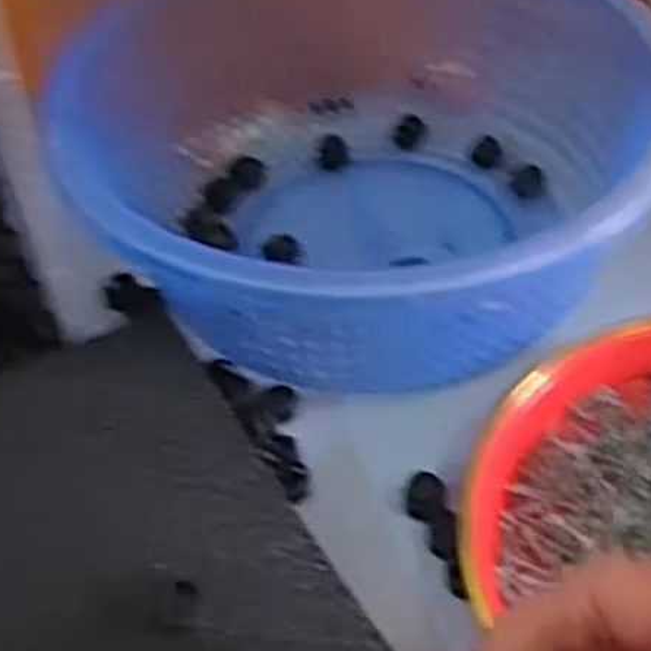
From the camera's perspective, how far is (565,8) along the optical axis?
21.32 inches

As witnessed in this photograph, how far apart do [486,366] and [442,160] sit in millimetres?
152

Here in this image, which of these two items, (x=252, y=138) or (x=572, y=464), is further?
(x=252, y=138)

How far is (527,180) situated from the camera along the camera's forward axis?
552mm

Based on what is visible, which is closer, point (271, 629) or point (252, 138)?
point (271, 629)

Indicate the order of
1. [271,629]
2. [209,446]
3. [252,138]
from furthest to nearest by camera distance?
[252,138] → [209,446] → [271,629]

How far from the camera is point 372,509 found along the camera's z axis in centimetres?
42.7

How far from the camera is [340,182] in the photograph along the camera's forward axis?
577 millimetres

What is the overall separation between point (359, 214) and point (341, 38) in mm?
114

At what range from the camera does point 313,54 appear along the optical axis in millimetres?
604

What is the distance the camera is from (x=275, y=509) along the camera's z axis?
0.393 m

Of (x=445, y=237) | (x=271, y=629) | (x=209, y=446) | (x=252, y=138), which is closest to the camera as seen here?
(x=271, y=629)

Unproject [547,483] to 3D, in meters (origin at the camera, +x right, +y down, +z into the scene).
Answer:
(0.089, 0.063, 0.417)

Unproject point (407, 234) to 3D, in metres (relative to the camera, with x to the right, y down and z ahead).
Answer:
(0.043, -0.047, 0.542)

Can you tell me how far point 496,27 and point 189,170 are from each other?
0.616 ft

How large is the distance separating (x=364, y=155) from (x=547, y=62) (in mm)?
113

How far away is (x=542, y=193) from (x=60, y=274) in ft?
0.848

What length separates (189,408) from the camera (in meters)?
0.408

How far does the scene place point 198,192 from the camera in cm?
56.2

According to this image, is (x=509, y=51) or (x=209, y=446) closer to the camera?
(x=209, y=446)

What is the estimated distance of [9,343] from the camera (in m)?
0.420

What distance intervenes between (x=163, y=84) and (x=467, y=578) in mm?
313

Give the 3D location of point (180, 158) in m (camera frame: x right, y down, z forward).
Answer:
(-0.075, -0.088, 0.565)
